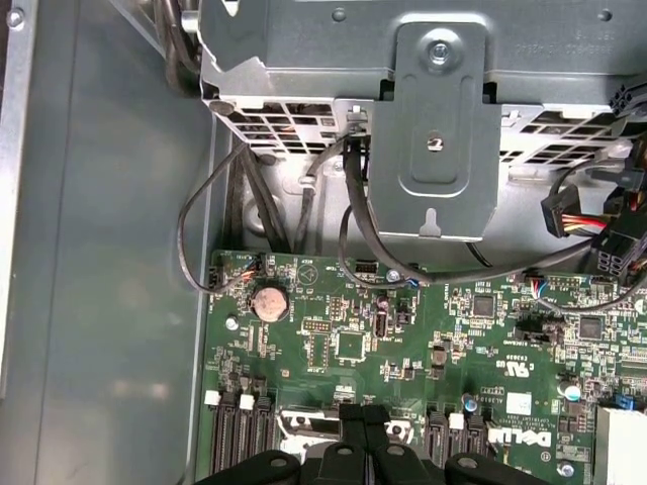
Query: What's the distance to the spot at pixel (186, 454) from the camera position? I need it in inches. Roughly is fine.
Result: It's 9in away.
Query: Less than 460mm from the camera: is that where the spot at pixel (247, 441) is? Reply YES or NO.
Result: YES
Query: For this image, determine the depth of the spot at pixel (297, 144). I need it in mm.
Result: The spot at pixel (297, 144) sits about 228mm away.
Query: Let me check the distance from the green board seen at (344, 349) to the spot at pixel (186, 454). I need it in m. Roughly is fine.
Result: Somewhere around 0.11m.
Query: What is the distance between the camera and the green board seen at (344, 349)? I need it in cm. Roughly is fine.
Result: I'd estimate 23cm.
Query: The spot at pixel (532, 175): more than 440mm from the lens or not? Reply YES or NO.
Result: NO
